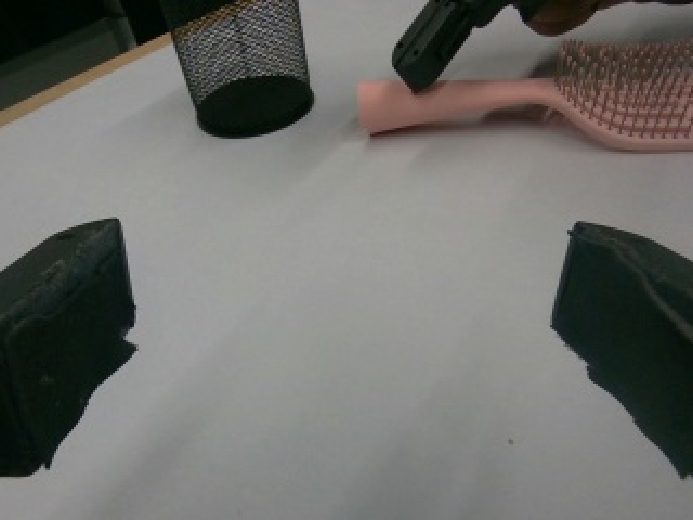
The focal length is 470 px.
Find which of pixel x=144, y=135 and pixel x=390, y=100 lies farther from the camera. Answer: Pixel x=144, y=135
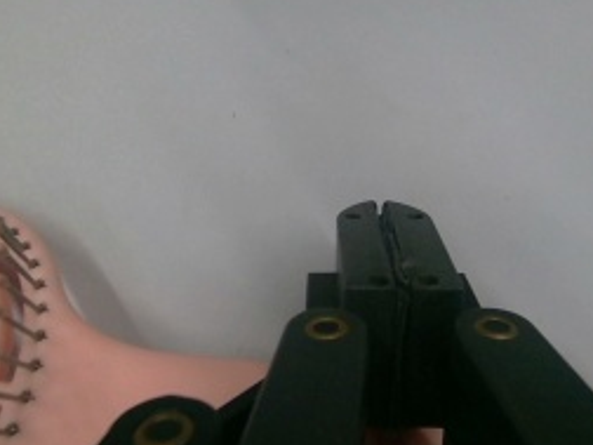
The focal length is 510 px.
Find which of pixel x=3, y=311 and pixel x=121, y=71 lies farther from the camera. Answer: Pixel x=121, y=71
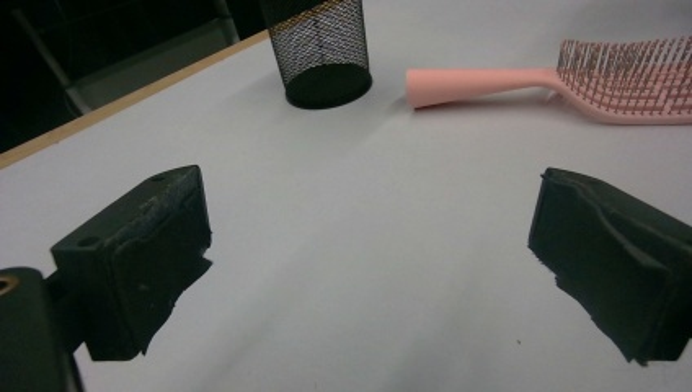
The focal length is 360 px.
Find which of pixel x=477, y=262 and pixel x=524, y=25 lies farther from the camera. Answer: Pixel x=524, y=25
